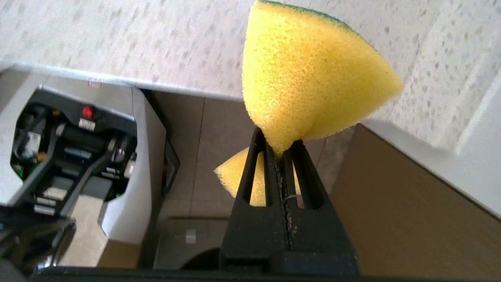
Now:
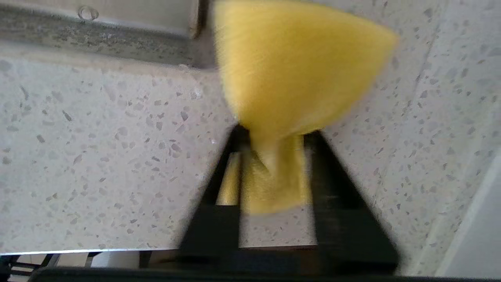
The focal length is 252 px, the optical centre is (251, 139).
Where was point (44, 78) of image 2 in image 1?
out of view
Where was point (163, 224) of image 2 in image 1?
[214, 58]
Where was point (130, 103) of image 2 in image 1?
out of view
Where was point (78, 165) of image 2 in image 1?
out of view
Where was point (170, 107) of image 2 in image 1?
out of view
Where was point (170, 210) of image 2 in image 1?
[222, 44]
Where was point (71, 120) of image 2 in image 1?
out of view
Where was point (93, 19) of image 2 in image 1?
out of view
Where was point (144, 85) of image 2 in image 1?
out of view
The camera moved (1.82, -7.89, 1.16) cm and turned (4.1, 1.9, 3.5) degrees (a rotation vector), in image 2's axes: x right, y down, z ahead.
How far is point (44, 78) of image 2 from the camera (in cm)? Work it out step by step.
Same point in image 1: out of view, so can't triangulate
Depth by eye: about 10.2 cm
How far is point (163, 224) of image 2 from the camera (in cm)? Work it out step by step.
Same point in image 1: (214, 58)
Lens distortion: small
Without the rotation = (214, 58) rotated by (-4.1, -1.9, -3.5) degrees = (202, 80)
Parallax in y = 80 - 224 = -144 px
Pixels from centre = 80 - 139 = -59 px
Depth = (focal length * move down - pixels from centre * move ahead) / parallax = (252 * (-7.89) - (-59) * 1.16) / (-144) = (-1988.28 - (-68.44)) / (-144) = -1919.84 / (-144) = 13.3 cm
